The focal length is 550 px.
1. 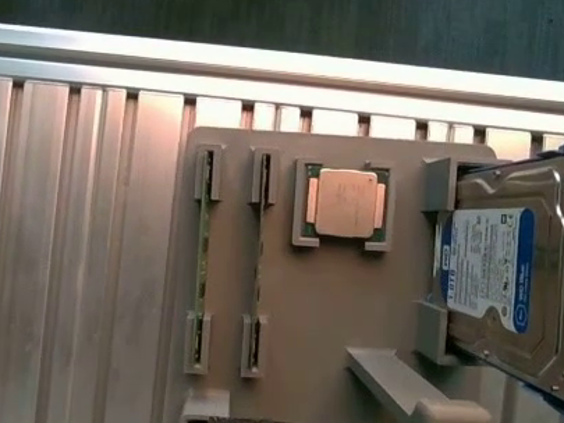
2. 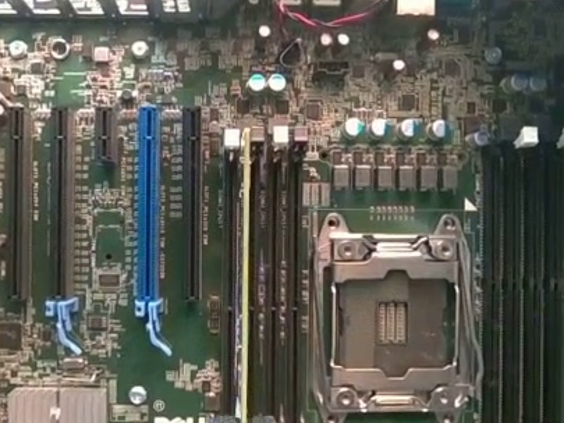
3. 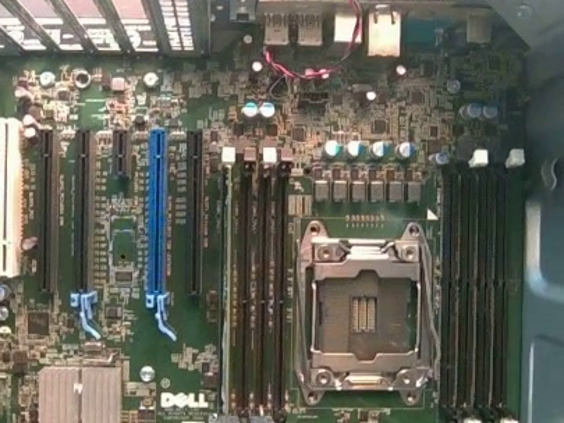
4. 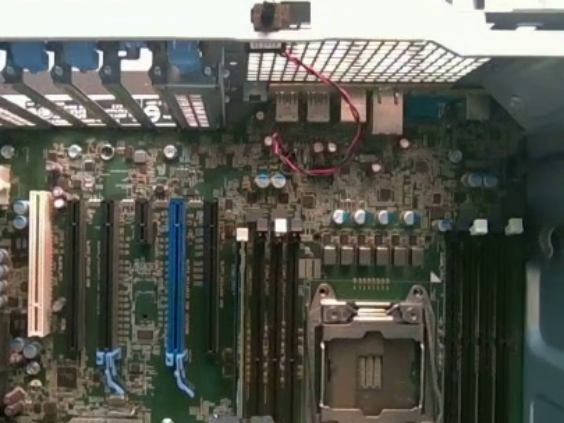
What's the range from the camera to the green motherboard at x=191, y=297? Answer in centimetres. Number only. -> 32.8
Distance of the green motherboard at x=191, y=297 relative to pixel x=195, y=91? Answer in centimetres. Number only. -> 14.3
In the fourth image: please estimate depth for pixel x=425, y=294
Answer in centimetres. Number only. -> 34.0
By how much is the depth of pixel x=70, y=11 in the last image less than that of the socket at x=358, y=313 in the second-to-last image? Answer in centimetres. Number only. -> 13.8
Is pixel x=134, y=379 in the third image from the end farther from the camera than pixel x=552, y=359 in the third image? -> no
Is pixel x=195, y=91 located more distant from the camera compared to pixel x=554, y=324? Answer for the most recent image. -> no
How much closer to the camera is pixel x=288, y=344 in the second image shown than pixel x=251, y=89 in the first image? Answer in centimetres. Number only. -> 11.6
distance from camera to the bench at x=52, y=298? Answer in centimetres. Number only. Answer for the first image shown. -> 36.0
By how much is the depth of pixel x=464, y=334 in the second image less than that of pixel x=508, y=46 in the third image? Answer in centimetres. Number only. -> 5.6
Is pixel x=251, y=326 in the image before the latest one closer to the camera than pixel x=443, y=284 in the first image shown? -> yes
